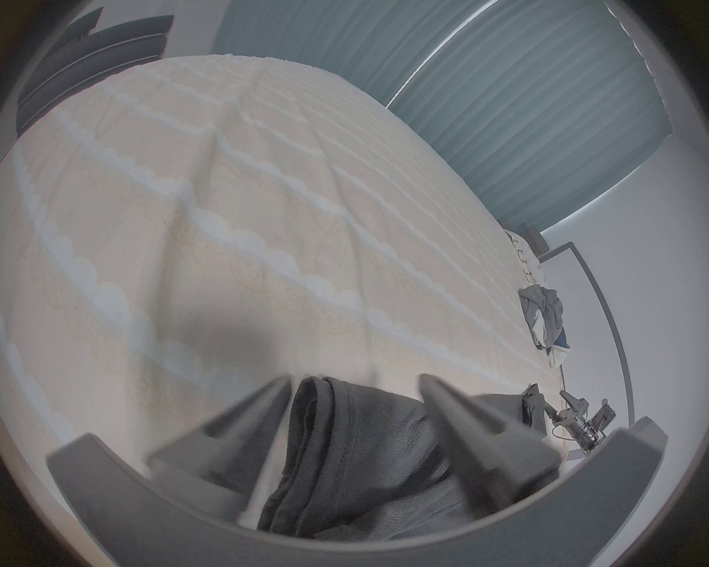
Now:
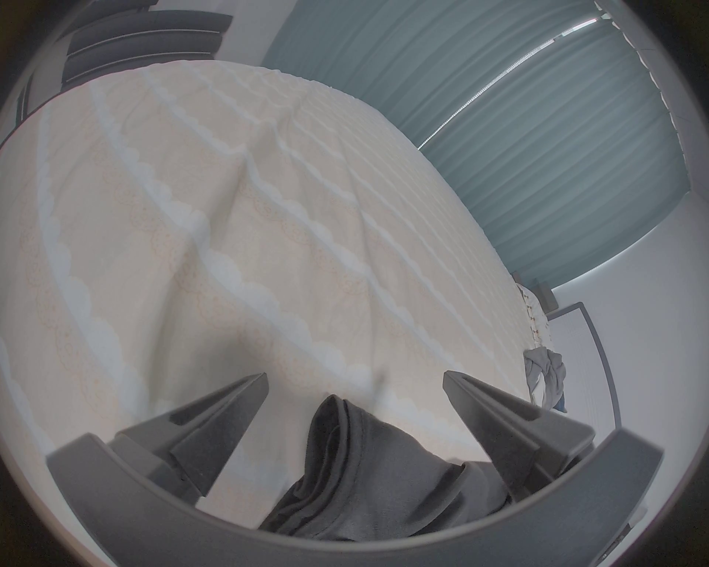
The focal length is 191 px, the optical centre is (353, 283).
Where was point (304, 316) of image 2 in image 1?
[289, 252]
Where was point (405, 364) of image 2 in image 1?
[394, 292]
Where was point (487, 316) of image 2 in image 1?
[474, 255]
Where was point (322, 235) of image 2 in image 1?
[296, 186]
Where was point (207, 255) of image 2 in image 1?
[195, 213]
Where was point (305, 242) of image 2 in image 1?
[282, 192]
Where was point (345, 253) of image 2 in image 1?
[320, 199]
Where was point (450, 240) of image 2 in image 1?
[427, 186]
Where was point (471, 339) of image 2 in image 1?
[460, 273]
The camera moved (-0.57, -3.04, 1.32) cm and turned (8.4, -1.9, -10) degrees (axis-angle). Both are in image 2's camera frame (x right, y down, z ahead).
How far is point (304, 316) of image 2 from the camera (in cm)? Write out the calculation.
Same point in image 1: (289, 252)
Lens distortion: small
Without the rotation = (289, 252) rotated by (-8.4, 1.9, 10) degrees = (301, 271)
Disparity in y = 271 - 316 = -45 px
Pixels from centre = 271 - 283 = -12 px
Depth = (focal length * move down - pixels from centre * move ahead) / disparity = (191 * (-3.04) - (-12) * 1.32) / (-45) = (-580.64 - (-15.84)) / (-45) = -564.8 / (-45) = 12.6 cm
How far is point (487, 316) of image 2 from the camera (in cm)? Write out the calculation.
Same point in image 1: (474, 255)
Lens distortion: too large to triangulate
Depth ~ 34.9 cm
